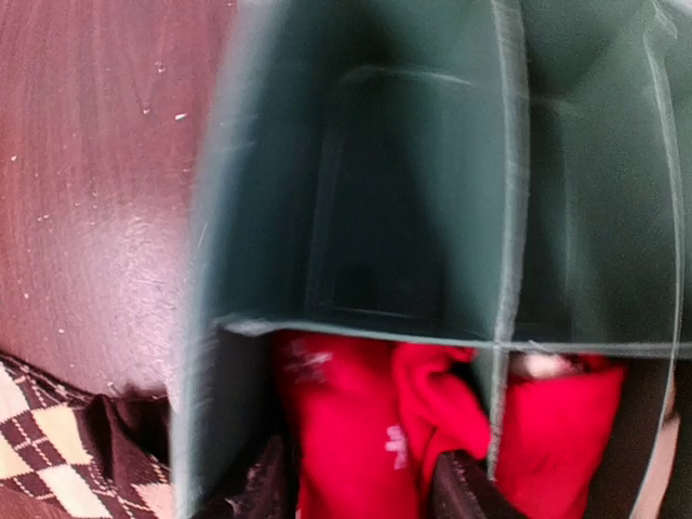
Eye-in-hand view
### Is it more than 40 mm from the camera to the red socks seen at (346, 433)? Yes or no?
Yes

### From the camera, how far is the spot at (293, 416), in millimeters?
That's 82 mm.

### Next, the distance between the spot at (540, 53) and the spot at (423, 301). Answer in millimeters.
113 mm

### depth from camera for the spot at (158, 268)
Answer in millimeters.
The depth is 147 mm.

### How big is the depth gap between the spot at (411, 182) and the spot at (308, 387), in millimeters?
Roughly 63 mm farther from the camera.

